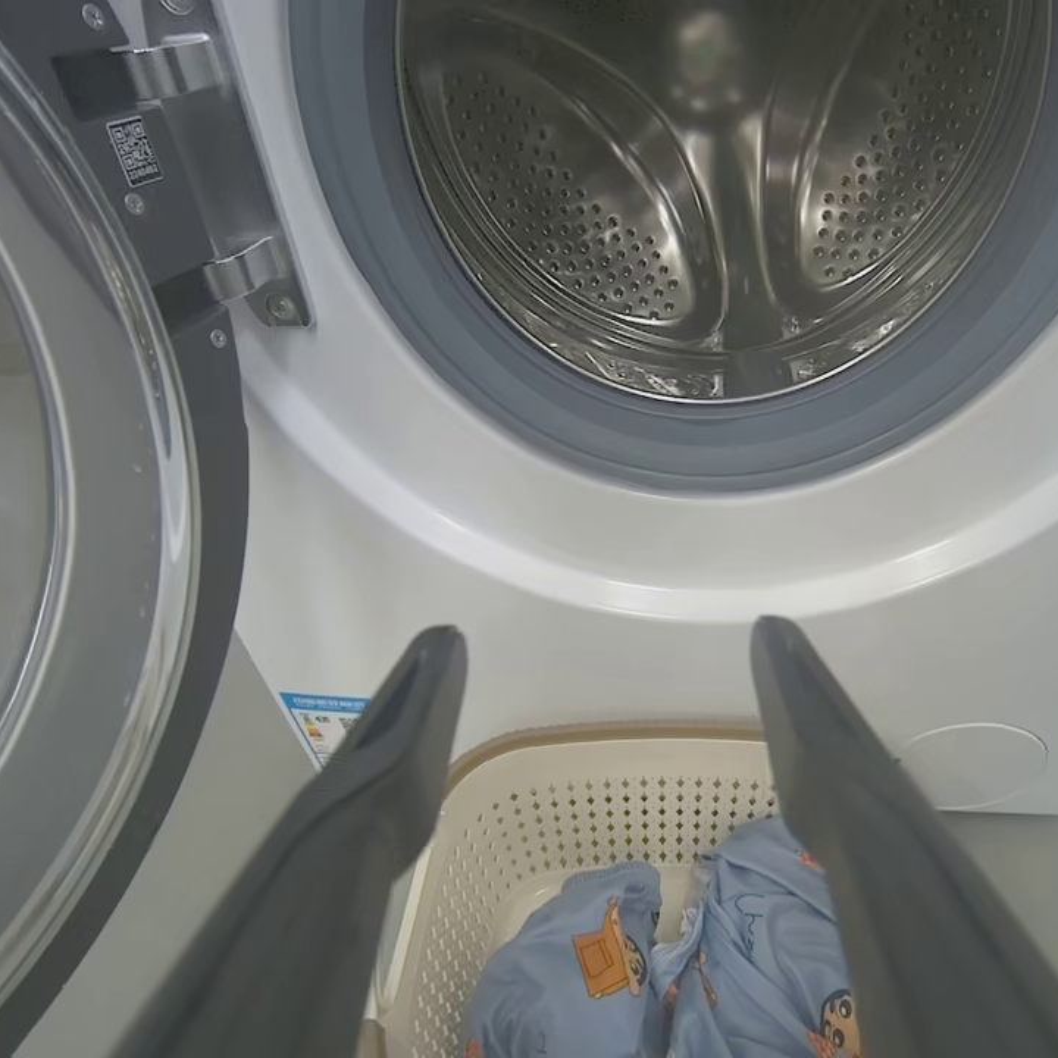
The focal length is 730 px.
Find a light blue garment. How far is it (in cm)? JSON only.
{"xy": [553, 1008], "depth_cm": 37.6}
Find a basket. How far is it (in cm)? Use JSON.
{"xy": [587, 798], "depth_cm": 48.4}
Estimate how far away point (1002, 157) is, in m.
0.316
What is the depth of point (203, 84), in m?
0.264
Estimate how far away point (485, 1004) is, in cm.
39.7
